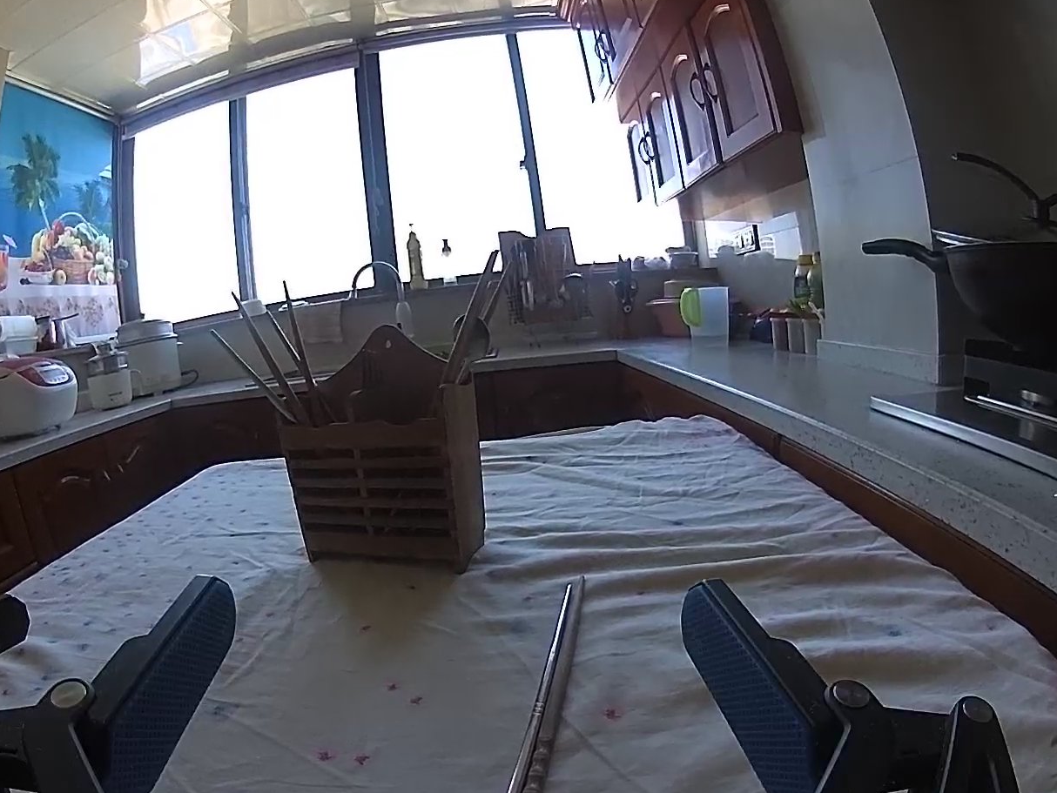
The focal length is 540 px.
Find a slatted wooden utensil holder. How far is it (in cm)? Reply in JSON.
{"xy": [388, 480], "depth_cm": 39.6}
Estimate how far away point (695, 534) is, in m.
0.387
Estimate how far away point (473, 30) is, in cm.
193.5
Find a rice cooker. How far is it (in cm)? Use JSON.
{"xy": [16, 394], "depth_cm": 106.2}
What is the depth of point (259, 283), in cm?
228.8
